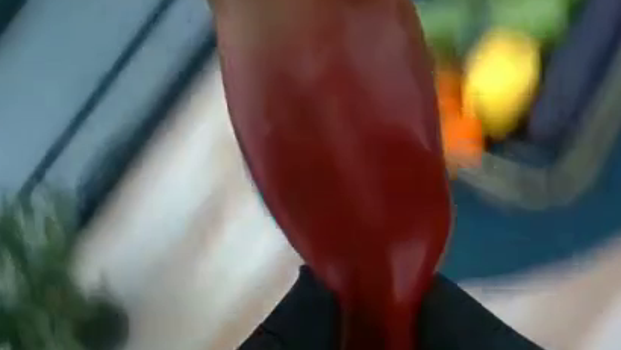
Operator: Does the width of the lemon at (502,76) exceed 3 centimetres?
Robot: yes
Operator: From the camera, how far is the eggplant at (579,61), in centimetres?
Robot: 31.0 centimetres
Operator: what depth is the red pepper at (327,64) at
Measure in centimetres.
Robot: 8.0 centimetres
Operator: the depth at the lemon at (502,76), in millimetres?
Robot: 307 millimetres
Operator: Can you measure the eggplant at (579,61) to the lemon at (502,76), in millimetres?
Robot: 52 millimetres
